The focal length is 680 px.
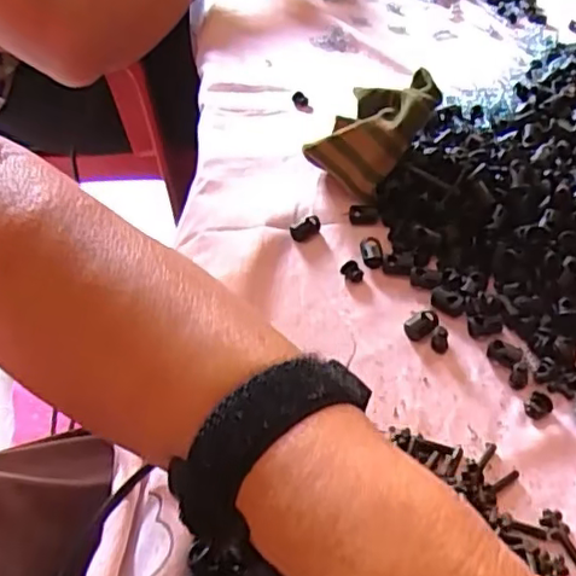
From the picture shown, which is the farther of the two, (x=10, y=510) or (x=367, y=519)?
(x=10, y=510)

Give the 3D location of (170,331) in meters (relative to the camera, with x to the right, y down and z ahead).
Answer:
(-0.037, 0.013, 0.232)

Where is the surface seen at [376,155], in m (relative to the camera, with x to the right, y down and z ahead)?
(0.062, -0.093, 0.469)

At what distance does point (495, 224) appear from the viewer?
0.43m

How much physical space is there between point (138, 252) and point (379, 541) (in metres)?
0.13

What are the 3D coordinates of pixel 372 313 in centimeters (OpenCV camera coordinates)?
(5.3, 1.5, 42.1)

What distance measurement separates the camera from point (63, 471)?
0.42 m

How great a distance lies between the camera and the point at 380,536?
0.632 feet

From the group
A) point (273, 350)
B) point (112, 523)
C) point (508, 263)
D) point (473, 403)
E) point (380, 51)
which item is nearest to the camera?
point (273, 350)

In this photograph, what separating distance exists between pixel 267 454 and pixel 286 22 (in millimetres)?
582

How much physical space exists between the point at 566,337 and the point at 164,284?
0.25 metres

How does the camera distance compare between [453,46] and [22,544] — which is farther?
[453,46]

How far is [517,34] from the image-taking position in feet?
2.15

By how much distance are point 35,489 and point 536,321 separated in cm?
29.5

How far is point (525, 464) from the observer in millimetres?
344

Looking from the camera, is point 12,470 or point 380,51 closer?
point 12,470

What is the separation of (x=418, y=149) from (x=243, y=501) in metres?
0.34

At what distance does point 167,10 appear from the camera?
65.6 cm

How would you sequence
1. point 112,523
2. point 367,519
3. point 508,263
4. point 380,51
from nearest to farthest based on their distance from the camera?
point 367,519
point 112,523
point 508,263
point 380,51

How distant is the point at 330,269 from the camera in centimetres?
44.5

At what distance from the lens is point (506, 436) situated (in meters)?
0.36

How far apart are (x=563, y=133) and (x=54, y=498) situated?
0.41m

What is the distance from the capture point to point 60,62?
0.66m
